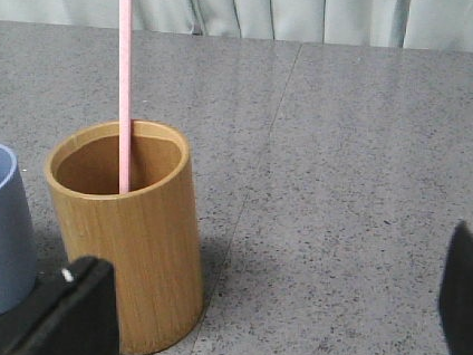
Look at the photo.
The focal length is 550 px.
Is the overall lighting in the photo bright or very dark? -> Bright
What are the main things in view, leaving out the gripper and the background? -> brown cup, pink stick, blue cup, speckled grey surface
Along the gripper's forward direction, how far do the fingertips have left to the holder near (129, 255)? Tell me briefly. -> Roughly 0.170 m.
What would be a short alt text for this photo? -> Pink stick standing in a brown cup
